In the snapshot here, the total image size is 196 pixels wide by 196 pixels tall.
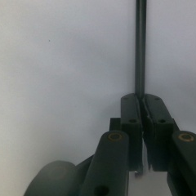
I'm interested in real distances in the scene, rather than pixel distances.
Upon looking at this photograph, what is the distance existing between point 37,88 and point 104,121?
1.80 inches

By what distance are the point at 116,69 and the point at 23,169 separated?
3.67 inches

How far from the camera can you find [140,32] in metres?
0.097

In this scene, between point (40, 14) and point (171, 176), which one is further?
point (40, 14)

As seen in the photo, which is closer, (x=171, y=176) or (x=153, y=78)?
(x=171, y=176)

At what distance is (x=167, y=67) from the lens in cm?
9.8

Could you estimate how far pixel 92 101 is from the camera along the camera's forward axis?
11.1 cm

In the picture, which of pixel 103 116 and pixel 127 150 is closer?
pixel 127 150

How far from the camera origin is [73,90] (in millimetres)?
112

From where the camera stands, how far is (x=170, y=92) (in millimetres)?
101

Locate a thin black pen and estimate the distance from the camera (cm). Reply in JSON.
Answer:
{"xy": [139, 45], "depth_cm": 9.8}

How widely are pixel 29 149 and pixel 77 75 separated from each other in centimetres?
6.1

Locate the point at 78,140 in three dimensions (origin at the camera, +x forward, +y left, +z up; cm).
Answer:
(11.8, 1.2, -2.8)

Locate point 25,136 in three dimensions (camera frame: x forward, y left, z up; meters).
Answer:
(0.124, 0.047, -0.026)

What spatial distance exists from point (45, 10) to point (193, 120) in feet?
0.356

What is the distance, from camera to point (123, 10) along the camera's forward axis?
97mm

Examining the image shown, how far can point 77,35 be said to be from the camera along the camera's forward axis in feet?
0.346

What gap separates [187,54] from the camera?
0.095 meters
